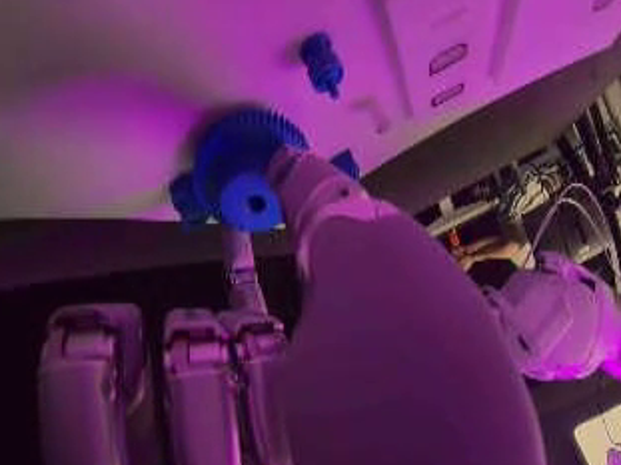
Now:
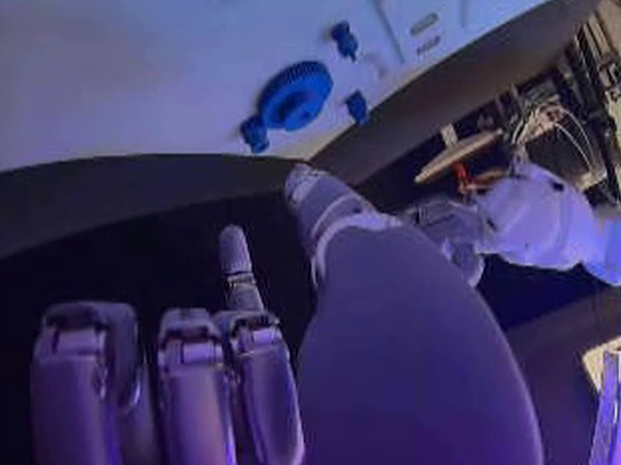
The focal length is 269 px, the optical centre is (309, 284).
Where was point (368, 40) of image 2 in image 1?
[360, 71]
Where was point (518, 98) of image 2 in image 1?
[517, 169]
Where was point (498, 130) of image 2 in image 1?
[495, 200]
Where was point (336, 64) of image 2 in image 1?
[308, 104]
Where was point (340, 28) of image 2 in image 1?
[315, 41]
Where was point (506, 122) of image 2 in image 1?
[503, 193]
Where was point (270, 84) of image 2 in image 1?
[205, 131]
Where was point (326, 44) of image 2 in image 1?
[291, 71]
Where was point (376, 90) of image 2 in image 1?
[371, 150]
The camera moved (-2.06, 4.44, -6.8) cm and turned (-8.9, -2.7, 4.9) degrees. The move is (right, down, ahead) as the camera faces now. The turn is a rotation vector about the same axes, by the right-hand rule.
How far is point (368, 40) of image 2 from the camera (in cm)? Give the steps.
Match in image 1: (360, 71)
Lens distortion: too large to triangulate
Depth by eye ≈ 16.9 cm
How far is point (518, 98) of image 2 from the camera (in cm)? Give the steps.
Match in image 1: (517, 169)
Lens distortion: too large to triangulate
Depth by eye ≈ 91.4 cm
